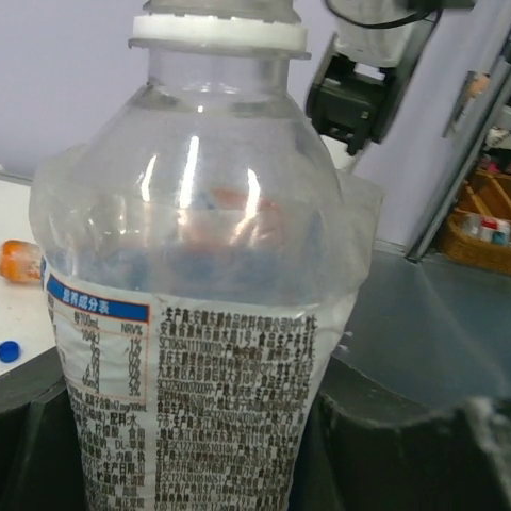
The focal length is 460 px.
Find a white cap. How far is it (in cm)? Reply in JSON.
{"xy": [238, 32], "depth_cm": 6.6}
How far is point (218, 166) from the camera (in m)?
0.07
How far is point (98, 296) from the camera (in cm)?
6.5
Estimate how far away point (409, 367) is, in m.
0.72
